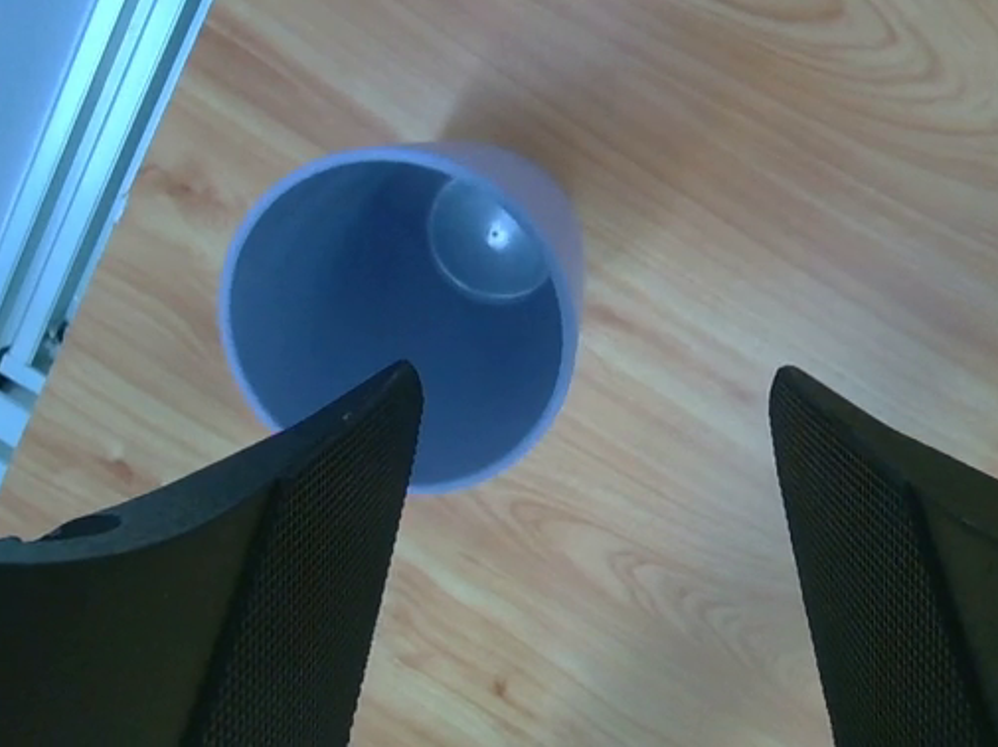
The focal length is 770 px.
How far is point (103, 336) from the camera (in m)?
0.29
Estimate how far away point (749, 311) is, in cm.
26.6
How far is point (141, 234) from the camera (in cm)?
27.9
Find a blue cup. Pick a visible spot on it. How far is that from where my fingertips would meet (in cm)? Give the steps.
Where the fingertips would meet: pixel (594, 384), depth ≈ 14.9 cm
Blue cup: pixel (425, 253), depth ≈ 26.5 cm
Forward = object depth - fingertip depth = 26.5 - 14.9 = 11.6 cm
Right of the fingertips ≈ -5.9 cm
Down from the fingertips ≈ -2.9 cm
Total distance = √(forward² + right² + down²) = √(11.6² + (-5.9)² + (-2.9)²) = 13.3 cm
